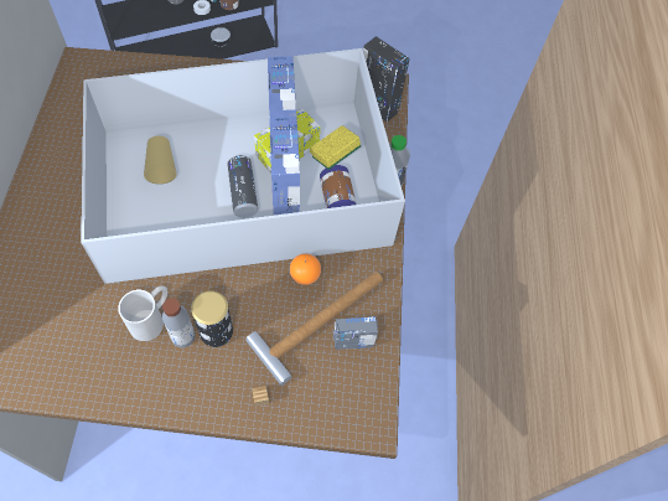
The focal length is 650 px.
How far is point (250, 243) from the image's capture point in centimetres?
125.7

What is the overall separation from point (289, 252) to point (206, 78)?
0.43 m

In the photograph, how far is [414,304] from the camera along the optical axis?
2.23 m

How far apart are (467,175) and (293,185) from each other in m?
1.41

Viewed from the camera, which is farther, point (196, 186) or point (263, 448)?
point (263, 448)

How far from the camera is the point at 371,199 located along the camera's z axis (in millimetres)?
1422

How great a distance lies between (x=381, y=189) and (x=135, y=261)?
0.53m

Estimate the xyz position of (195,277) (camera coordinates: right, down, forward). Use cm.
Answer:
(-28.4, 5.5, 131.0)

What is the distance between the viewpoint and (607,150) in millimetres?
1116

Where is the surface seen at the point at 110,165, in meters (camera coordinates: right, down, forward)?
(-0.504, -0.192, 1.428)

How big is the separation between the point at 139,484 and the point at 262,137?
3.763ft

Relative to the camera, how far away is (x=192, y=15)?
8.295ft

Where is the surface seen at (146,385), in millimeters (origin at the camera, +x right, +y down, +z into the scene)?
(-351, 252, 1198)

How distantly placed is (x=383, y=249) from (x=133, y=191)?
0.56m

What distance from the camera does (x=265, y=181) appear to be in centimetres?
142.9

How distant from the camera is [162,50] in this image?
2.74m

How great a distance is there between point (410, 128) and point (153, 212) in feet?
4.81

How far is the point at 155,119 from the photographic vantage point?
1.47 metres

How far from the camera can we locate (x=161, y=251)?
122.0cm
